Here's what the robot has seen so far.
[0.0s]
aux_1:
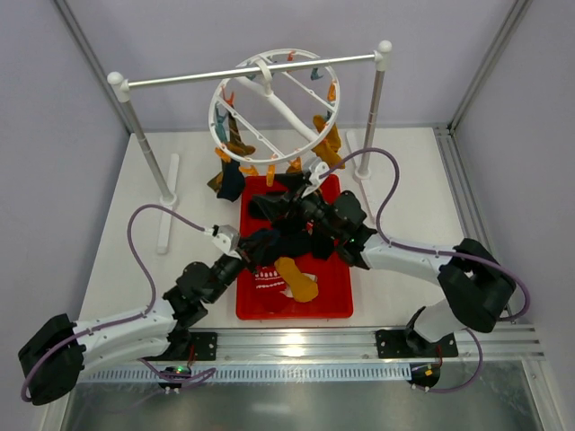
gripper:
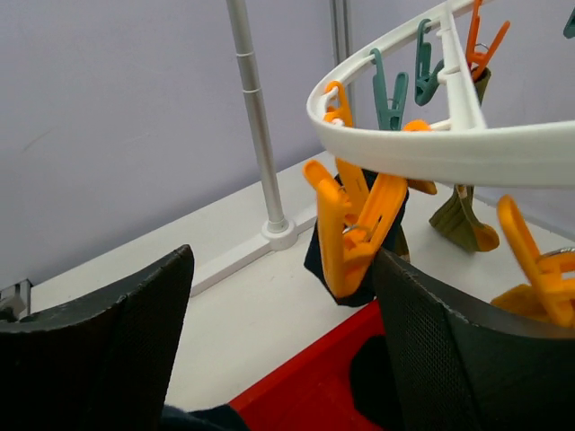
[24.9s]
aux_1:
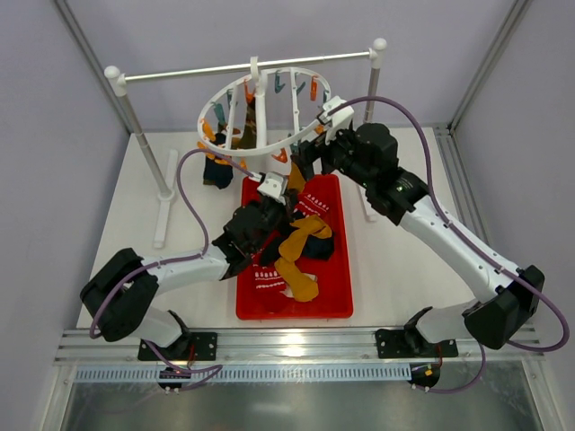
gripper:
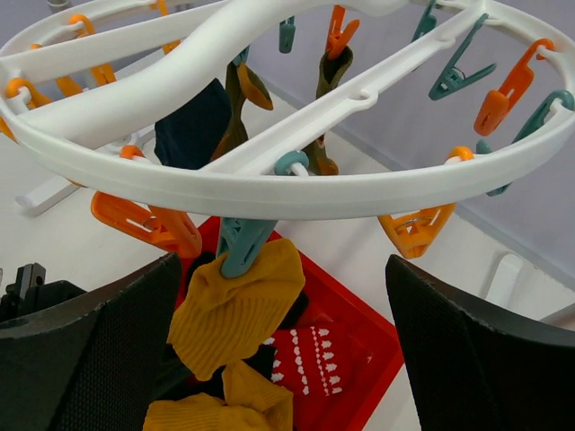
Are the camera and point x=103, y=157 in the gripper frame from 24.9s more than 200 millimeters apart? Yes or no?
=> no
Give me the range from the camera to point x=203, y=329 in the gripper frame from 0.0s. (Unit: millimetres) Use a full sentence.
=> Point x=203, y=329 in the gripper frame from 0.0s is at a depth of 465 millimeters.
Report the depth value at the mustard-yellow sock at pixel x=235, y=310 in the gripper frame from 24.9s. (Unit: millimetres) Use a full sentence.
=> As far as I can tell, the mustard-yellow sock at pixel x=235, y=310 in the gripper frame from 24.9s is 193 millimeters from the camera.
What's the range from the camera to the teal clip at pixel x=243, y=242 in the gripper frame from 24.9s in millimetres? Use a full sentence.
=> In camera coordinates, the teal clip at pixel x=243, y=242 in the gripper frame from 24.9s has a depth of 159 millimeters.
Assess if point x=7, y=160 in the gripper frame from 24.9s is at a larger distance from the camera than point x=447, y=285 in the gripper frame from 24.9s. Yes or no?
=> yes
